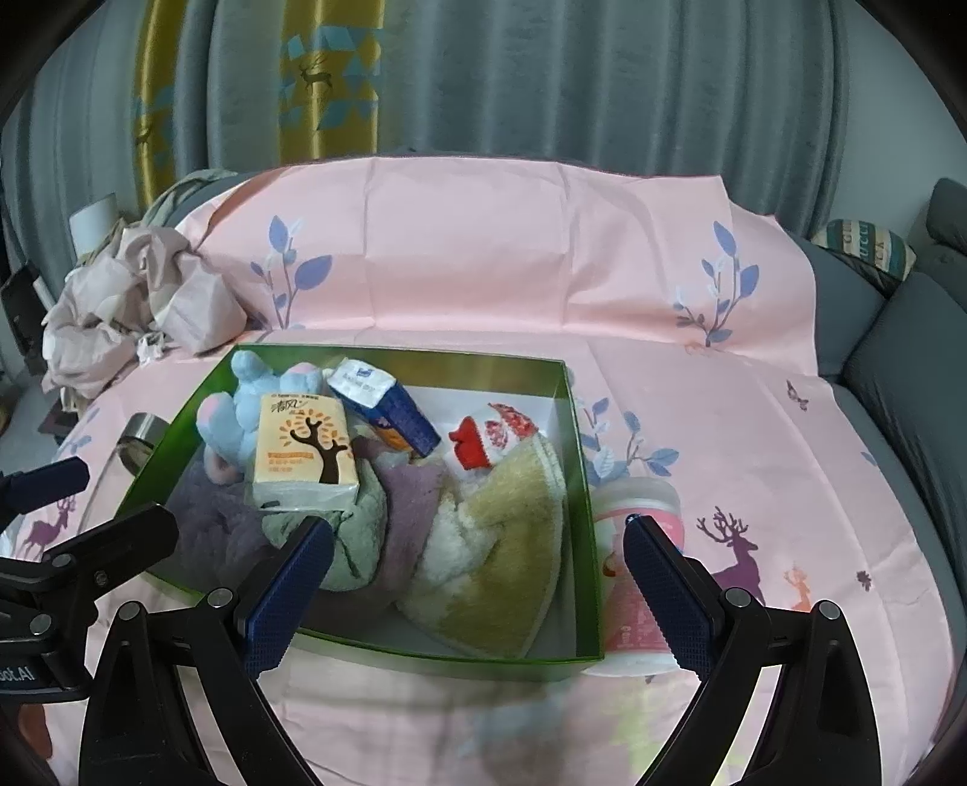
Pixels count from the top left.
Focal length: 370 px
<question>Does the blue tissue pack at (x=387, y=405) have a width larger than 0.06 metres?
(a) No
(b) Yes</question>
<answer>a</answer>
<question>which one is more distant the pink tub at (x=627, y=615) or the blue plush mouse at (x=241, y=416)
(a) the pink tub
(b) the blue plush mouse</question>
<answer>b</answer>
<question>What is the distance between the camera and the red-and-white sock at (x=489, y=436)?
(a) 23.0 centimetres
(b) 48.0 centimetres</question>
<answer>a</answer>
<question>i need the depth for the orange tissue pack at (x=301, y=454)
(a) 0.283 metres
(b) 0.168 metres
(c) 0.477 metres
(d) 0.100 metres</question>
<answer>b</answer>
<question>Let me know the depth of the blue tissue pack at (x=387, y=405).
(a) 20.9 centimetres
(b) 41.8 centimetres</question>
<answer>a</answer>
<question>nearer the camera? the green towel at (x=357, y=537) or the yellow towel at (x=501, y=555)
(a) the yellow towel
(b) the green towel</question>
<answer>b</answer>
